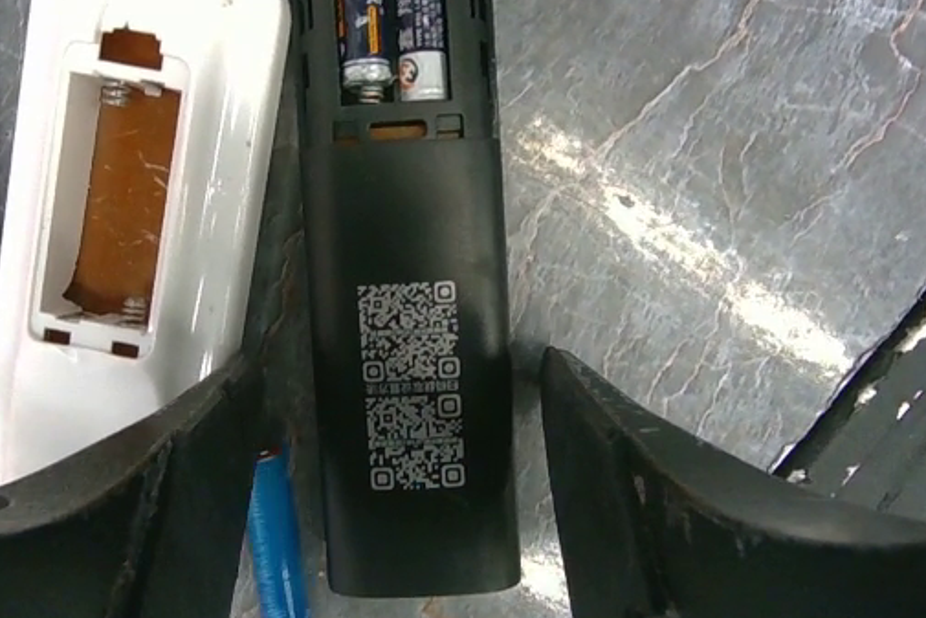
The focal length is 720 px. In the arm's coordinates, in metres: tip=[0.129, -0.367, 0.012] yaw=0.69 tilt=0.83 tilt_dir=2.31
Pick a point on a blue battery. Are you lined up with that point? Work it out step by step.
Blue battery: at (275, 545)
Going straight down, the gripper lands at: (399, 374)
Offset right in the picture: about -0.026 m
Offset up in the picture: about -0.036 m
Picture right, in the arm's axes = (cos(yaw), sin(yaw)) = (cos(0.69), sin(0.69)) = (0.771, 0.637)
Picture up, in the arm's axes = (-sin(yaw), cos(yaw)) = (-0.637, 0.771)
Move = offset right * picture right + offset up * picture up = -0.026 * (0.771, 0.637) + (-0.036) * (-0.637, 0.771) = (0.003, -0.044) m
Goal = tip + move = (0.129, -0.367) + (0.003, -0.044) = (0.132, -0.411) m
Distance to move = sqrt(0.003^2 + (-0.044)^2) = 0.044 m
Lined up (within 0.02 m)? 0.044 >= 0.02, so no
